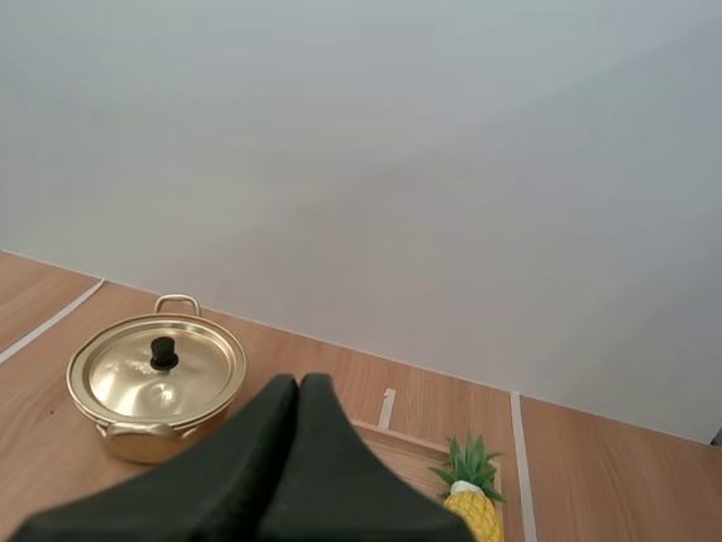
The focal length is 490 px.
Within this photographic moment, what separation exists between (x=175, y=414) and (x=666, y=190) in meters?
0.541

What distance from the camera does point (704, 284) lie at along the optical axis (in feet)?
1.803

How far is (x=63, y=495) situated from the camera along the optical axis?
1.435 ft

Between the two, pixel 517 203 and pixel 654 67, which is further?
pixel 517 203

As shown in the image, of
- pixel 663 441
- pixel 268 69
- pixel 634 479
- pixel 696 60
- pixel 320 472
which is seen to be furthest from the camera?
pixel 663 441

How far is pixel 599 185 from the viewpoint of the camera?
521 millimetres

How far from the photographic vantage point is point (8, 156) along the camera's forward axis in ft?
2.164

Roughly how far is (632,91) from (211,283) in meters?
0.557

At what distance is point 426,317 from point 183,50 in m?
0.431

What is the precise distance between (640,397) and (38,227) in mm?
869

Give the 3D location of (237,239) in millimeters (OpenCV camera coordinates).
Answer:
(-164, -41, 647)

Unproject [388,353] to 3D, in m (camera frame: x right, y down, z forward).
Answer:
(0.038, 0.115, 0.684)

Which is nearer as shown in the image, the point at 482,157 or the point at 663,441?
the point at 482,157

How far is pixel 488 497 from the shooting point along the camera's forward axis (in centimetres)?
47.2

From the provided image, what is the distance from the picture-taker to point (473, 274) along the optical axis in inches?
23.62

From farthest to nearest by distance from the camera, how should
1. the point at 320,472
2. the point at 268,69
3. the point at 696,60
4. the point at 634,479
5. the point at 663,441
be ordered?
1. the point at 663,441
2. the point at 634,479
3. the point at 268,69
4. the point at 696,60
5. the point at 320,472

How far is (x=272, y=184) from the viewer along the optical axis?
0.598m

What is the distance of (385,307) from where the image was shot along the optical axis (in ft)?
2.129

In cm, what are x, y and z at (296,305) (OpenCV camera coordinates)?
(-8.9, 4.8, 67.8)

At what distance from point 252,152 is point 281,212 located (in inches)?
3.17

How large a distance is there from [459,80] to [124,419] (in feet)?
1.492

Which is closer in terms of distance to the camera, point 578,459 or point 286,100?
point 286,100

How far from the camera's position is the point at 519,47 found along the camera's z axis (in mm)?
473
